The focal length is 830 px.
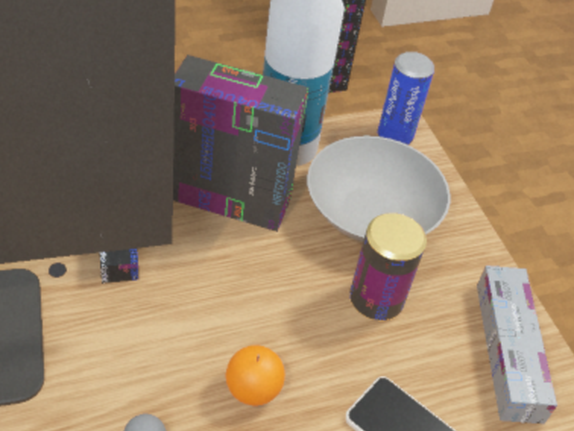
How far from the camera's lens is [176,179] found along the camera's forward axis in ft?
3.366

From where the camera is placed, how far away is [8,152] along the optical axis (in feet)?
2.299

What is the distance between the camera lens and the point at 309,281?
3.271 ft

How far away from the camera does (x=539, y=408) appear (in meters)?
0.881

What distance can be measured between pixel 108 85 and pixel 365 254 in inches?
14.33

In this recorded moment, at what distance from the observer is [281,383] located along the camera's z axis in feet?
2.825

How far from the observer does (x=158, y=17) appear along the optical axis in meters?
0.633

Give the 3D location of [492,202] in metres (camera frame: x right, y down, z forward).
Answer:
(0.586, -0.037, 2.364)

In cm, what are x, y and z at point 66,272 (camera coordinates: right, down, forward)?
(-25.8, 6.6, 96.7)

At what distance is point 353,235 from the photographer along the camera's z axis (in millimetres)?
994

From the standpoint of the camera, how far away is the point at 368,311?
958mm

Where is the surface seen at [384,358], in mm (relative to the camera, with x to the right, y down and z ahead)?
(110, 160, 938)

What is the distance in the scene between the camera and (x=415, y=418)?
0.884 m
